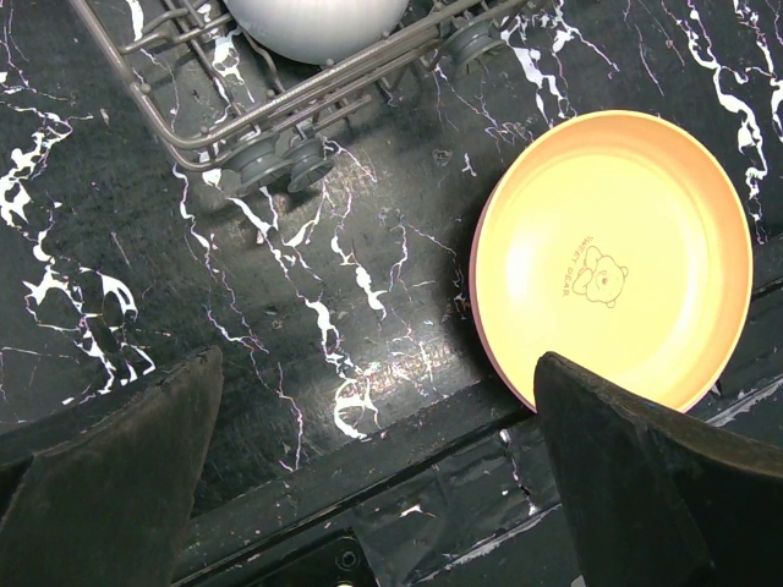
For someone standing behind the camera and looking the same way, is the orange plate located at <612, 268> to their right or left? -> right
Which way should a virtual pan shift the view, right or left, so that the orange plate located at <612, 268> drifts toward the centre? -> right
